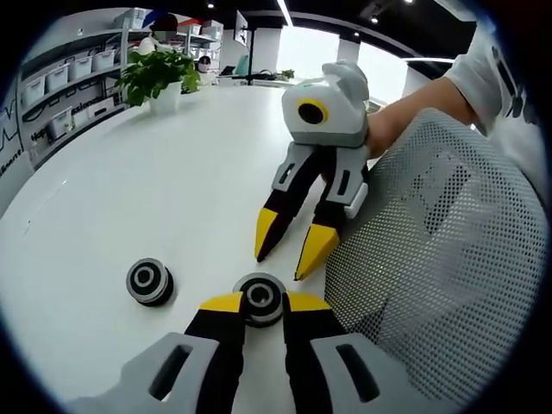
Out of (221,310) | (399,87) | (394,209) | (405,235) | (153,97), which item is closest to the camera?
(221,310)

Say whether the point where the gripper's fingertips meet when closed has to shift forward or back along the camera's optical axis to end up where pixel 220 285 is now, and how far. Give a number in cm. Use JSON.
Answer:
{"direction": "forward", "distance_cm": 3.0}

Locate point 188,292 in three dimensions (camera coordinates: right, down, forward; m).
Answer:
(-0.074, 0.072, 0.135)

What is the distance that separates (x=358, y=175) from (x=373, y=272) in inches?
3.55

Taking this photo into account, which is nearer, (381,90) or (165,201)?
(165,201)

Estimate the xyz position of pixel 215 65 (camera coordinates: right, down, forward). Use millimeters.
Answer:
(-1318, -3292, 3029)

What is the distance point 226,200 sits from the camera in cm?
22.6

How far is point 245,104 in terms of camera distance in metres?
0.663

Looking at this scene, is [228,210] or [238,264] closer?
[238,264]

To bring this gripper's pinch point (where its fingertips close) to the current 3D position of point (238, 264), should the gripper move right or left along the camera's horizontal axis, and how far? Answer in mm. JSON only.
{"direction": "left", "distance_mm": 36}

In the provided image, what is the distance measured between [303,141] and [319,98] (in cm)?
5.7

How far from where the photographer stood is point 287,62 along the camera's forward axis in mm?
3712

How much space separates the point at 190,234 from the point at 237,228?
5.3 cm

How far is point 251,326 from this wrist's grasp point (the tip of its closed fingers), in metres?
0.039

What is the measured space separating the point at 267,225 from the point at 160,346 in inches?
5.16

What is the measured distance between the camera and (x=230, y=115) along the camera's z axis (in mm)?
524

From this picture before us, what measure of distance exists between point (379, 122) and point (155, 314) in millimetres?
310

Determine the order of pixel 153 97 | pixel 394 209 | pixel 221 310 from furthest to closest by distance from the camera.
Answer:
pixel 153 97 > pixel 394 209 > pixel 221 310

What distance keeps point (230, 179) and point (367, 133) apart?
0.193 meters

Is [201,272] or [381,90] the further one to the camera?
[381,90]

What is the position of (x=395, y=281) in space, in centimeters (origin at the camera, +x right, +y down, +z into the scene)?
(10.3, 6.1, 12.1)

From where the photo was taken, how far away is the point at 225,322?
2.84 inches

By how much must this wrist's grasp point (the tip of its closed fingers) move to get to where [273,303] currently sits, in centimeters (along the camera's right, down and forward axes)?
(-0.3, 1.1, 0.8)

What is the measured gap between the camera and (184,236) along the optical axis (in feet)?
0.584

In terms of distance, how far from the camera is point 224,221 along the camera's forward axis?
201 mm

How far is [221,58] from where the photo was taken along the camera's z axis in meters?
3.234

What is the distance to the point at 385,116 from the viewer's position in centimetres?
18.1
